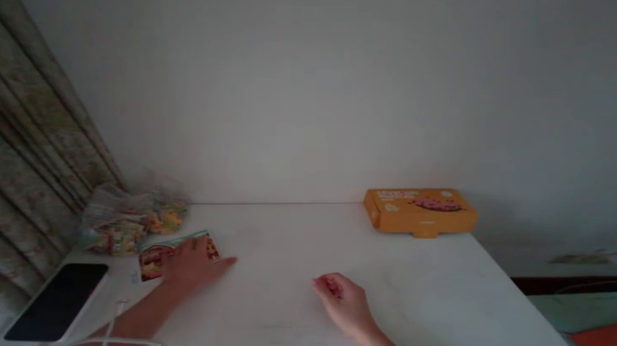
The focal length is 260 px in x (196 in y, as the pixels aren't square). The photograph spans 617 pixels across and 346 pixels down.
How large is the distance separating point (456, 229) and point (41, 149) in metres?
0.86

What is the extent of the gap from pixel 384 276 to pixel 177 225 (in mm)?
481

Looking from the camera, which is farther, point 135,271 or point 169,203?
point 169,203

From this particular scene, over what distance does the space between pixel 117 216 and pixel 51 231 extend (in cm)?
12.0

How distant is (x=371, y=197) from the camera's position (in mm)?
682

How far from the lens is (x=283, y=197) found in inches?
30.90

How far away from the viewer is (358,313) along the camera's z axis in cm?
35.2

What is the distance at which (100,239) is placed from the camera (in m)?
0.48

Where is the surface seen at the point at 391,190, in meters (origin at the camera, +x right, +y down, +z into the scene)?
(0.211, 0.066, 0.705)

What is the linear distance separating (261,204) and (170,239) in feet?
0.94

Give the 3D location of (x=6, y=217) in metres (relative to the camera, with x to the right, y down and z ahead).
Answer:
(-0.437, 0.082, 0.336)

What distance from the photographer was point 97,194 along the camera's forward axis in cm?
49.2

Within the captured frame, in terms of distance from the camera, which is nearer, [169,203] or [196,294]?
[196,294]

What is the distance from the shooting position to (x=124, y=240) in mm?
486

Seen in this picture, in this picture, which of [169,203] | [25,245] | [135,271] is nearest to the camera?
[25,245]

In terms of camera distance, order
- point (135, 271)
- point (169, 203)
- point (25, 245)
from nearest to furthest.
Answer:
point (25, 245) < point (135, 271) < point (169, 203)

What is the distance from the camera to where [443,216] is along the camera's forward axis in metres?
0.63

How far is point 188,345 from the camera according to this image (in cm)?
29.6

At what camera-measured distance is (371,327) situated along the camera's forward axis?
338 mm

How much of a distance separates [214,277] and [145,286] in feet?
0.46

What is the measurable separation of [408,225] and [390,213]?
5.8cm

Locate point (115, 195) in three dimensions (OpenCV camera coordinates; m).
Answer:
(-0.389, 0.060, 0.502)
